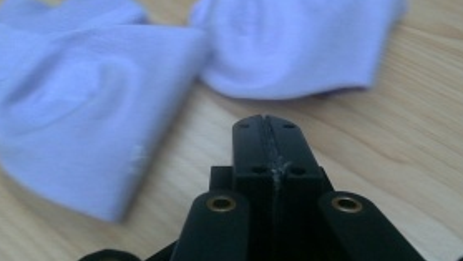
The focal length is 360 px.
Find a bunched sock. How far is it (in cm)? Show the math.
Location: (297, 27)
Edge pixels: (207, 39), (394, 24)
Apparent span = sqrt((394 - 207)^2 + (39 - 24)^2) = 188 px
True span: about 8.1 cm
Depth = focal length * true span / apparent span = 360 * 8.1 / 188 = 15.5 cm
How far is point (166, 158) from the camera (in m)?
0.14
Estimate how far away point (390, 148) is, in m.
0.15
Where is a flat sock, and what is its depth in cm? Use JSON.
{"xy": [72, 107], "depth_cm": 15.0}
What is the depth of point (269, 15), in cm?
16.9
